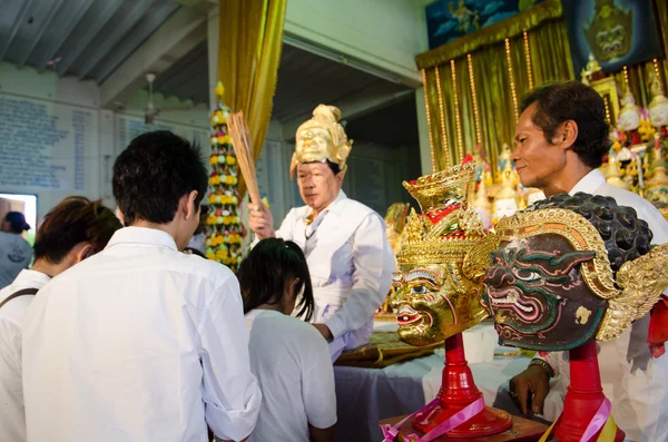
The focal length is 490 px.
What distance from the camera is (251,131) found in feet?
13.6

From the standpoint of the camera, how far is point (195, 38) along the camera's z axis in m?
5.28

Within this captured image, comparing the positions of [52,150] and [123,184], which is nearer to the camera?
[123,184]

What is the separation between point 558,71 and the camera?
20.1 ft

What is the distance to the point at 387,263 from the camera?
2.34 m

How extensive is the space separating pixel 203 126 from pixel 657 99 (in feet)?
15.8

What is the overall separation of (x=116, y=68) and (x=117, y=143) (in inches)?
32.1

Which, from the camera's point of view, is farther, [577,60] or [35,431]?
[577,60]

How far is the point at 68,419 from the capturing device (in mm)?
1051

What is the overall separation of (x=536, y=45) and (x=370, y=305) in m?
5.44

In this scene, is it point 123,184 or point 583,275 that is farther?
point 123,184

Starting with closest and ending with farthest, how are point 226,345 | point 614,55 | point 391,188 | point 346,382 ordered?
point 226,345
point 346,382
point 614,55
point 391,188

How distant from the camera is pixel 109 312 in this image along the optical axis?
105 cm

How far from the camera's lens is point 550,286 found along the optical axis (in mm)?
851

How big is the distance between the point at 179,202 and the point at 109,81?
15.2ft

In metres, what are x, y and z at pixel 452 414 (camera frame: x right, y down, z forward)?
(0.28, 0.46, 1.15)

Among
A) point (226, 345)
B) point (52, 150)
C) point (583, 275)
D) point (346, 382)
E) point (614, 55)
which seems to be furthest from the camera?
point (614, 55)

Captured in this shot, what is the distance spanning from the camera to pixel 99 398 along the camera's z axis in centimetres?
104

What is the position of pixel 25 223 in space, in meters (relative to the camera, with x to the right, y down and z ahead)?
(-2.32, 0.02, 3.65)

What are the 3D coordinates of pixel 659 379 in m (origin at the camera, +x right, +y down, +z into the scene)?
(0.73, 0.35, 1.09)

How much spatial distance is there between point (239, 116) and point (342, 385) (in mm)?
1574

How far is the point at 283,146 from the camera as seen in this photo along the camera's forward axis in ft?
26.1

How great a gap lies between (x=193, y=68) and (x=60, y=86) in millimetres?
1709
